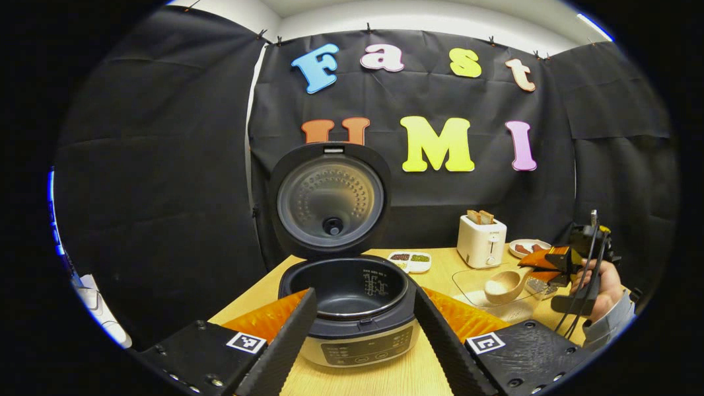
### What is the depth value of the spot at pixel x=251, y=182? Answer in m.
0.986 m.

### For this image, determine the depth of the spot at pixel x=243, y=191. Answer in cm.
93.3 cm.

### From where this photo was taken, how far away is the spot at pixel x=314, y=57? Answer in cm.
91.3 cm.

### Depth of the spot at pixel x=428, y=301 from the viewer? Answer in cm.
11.8 cm.

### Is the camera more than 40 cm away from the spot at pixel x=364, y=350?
Nope.

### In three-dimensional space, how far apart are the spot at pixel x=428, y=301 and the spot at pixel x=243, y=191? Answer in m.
1.009 m.

